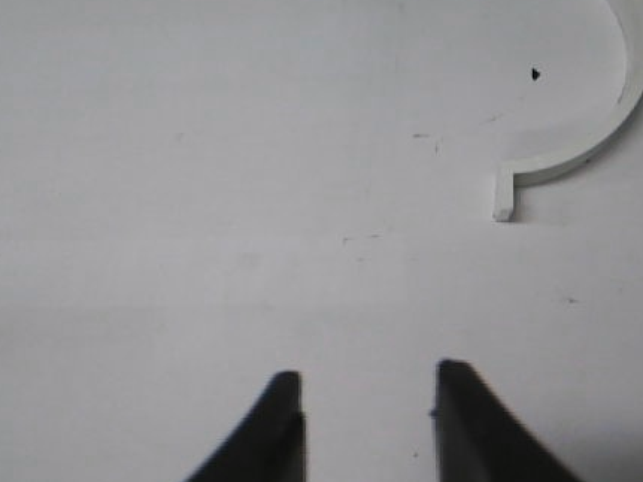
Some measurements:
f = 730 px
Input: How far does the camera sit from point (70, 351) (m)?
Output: 0.323 m.
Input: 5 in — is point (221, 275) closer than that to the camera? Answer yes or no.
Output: No.
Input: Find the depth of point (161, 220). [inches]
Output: 13.0 in.
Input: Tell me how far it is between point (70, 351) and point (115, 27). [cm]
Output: 15.3 cm.
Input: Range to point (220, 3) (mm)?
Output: 353 mm.
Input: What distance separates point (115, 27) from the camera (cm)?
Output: 35.8 cm.
